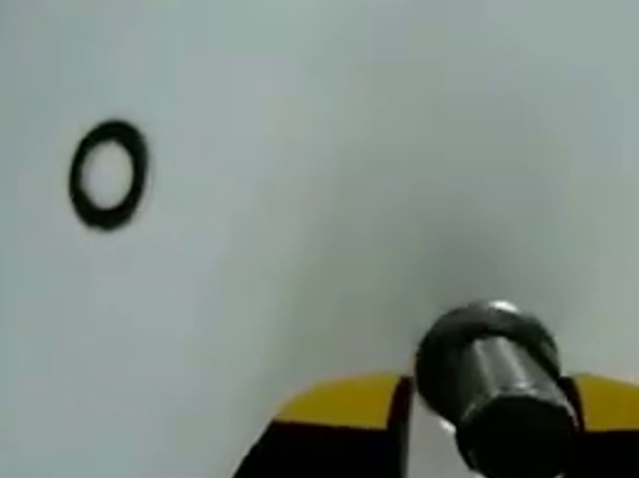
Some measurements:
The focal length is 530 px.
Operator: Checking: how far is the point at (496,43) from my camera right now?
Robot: ~13 centimetres
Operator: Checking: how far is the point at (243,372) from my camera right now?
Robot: ~15 centimetres
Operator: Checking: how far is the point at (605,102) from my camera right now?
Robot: ~13 centimetres
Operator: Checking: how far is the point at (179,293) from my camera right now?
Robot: ~15 centimetres
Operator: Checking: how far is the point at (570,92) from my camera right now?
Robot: ~13 centimetres
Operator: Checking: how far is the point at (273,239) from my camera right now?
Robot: ~15 centimetres
